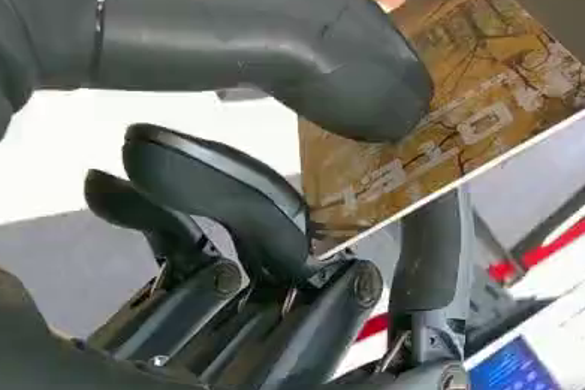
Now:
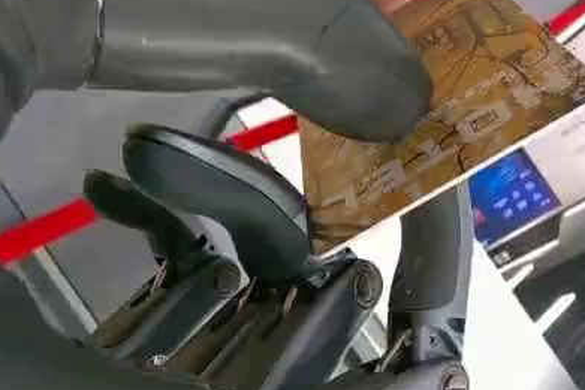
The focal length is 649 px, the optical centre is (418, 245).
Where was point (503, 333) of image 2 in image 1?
out of view
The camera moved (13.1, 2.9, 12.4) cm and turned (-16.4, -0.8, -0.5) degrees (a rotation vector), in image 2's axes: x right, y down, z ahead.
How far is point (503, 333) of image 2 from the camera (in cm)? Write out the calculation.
Match in image 1: out of view, so can't triangulate
Estimated depth ≈ 374.3 cm
